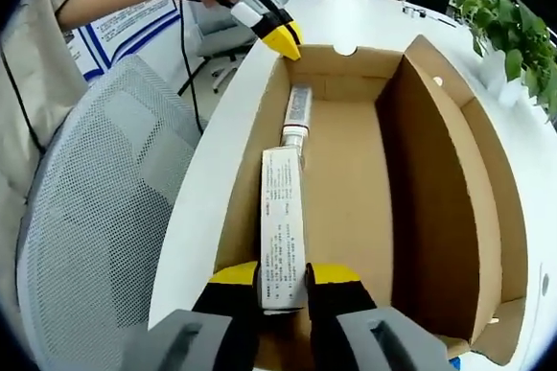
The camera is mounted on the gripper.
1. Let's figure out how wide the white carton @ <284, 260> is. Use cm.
2.6cm
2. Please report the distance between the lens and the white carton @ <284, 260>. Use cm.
11.0cm
